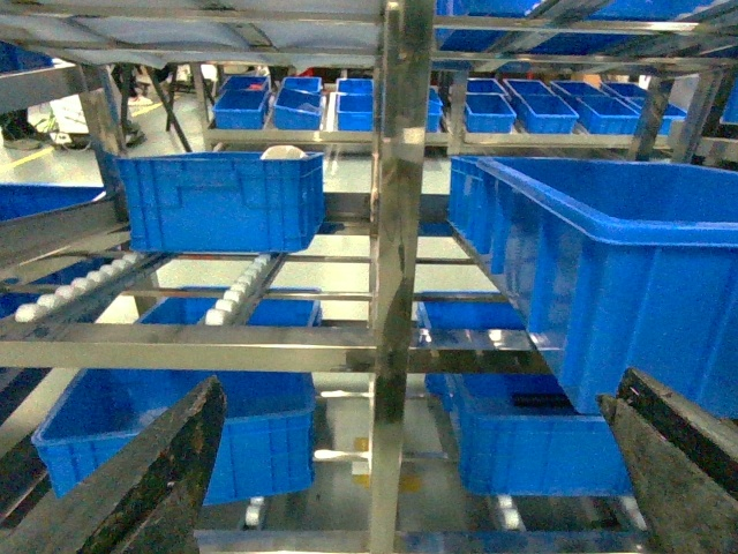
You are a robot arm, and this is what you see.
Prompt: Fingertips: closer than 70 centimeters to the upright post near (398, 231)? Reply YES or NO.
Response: YES

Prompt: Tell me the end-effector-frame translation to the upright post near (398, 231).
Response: 1.1 centimeters right; 10.8 centimeters down; 33.1 centimeters forward

